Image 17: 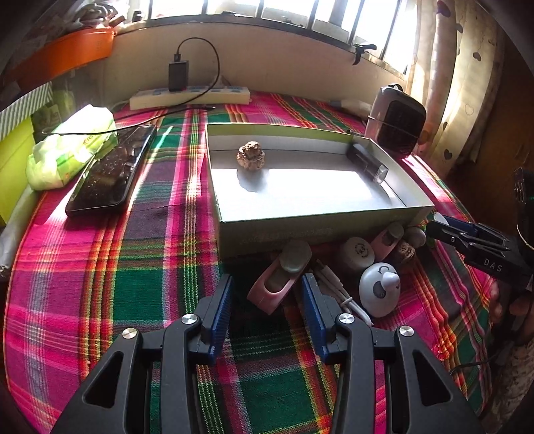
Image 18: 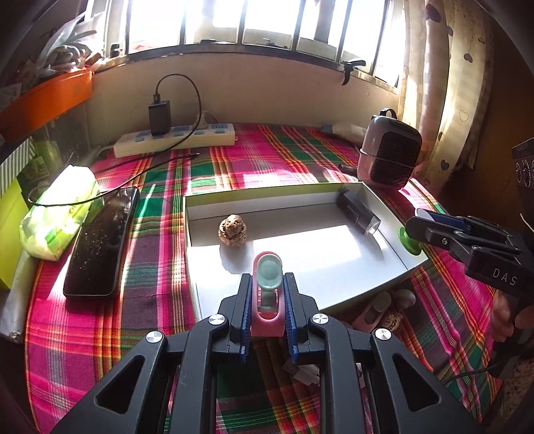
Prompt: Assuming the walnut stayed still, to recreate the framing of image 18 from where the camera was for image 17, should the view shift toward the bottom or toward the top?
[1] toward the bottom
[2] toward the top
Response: [2] toward the top

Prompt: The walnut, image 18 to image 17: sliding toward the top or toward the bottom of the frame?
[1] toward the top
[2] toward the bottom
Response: [1] toward the top

